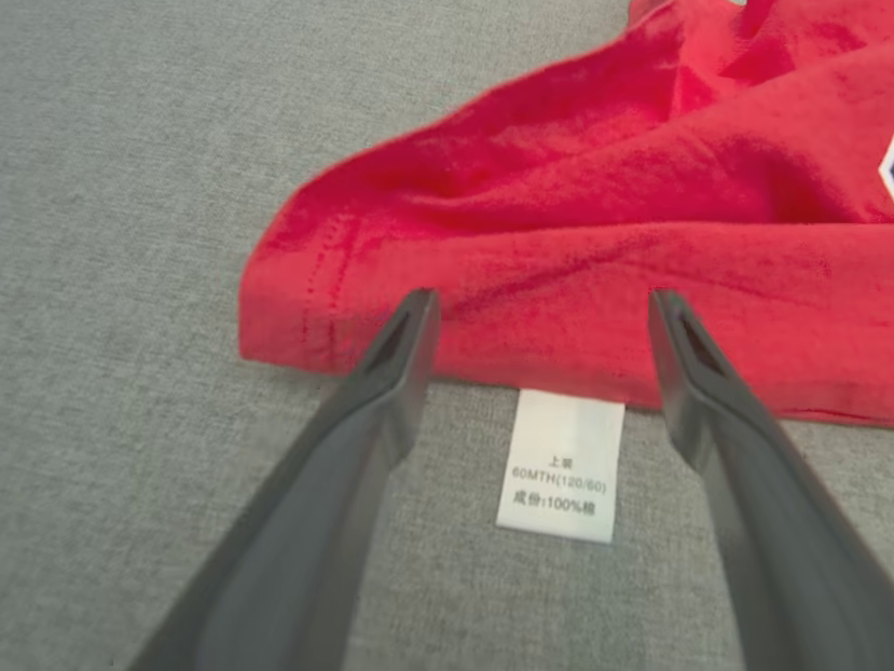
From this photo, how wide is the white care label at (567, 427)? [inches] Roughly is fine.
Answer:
1 in.
